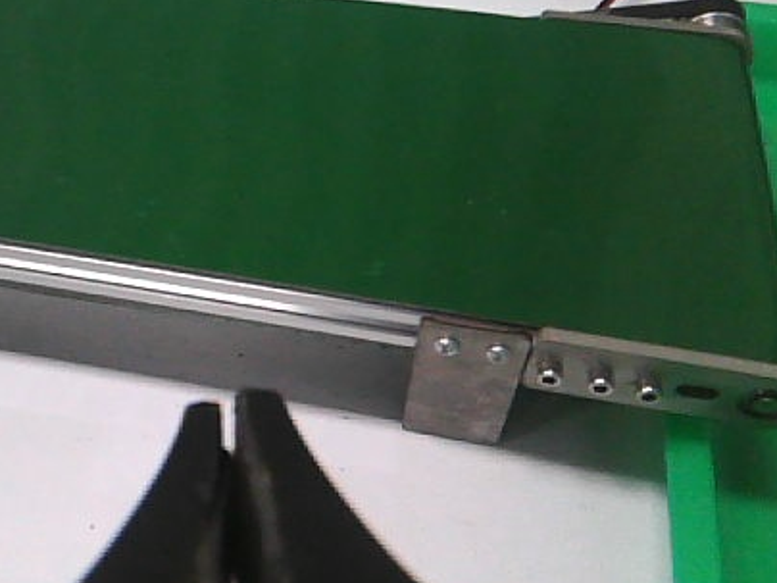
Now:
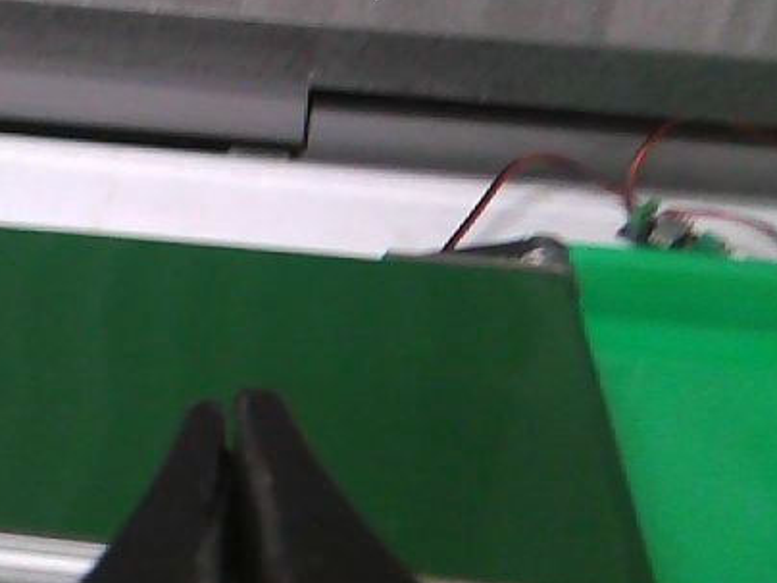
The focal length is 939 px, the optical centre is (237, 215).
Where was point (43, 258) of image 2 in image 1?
[186, 11]
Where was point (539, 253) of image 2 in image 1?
[713, 17]
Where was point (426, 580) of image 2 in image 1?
[567, 334]
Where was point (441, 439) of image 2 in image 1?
[590, 204]
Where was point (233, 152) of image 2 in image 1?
out of view
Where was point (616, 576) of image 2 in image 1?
[761, 340]
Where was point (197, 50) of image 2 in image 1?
out of view
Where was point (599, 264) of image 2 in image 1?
[772, 26]
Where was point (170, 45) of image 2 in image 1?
out of view
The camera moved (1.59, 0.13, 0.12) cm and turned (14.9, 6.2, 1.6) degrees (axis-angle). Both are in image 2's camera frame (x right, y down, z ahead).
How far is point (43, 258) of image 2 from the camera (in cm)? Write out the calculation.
In image 1: (186, 11)
Lens distortion: small
Without the rotation = (186, 11) rotated by (-14.9, -6.2, -1.6) degrees = (83, 261)
Shift in x = 83 - 43 = 40 px
Pixels from centre = 83 - 237 = -154 px
Depth = (focal length × move right - pixels from centre × move ahead) / shift = (939 × 1.59 - (-154) × 0.12) / 40 = (1493.01 - (-18.48)) / 40 = 1511.49 / 40 = 37.8 cm
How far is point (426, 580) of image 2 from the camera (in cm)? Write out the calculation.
In image 1: (567, 334)
Lens distortion: small
Without the rotation = (567, 334) rotated by (-14.9, -6.2, -1.6) degrees = (481, 580)
Shift in x = 481 - 426 = 55 px
Pixels from centre = 481 - 237 = 244 px
Depth = (focal length × move right - pixels from centre × move ahead) / shift = (939 × 1.59 - 244 × 0.12) / 55 = (1493.01 - 29.28) / 55 = 1463.73 / 55 = 26.6 cm
